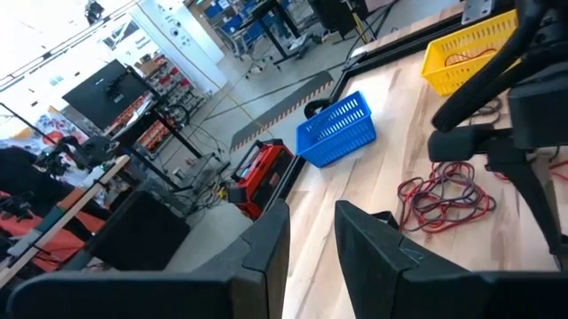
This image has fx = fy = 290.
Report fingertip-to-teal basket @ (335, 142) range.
41.5 cm
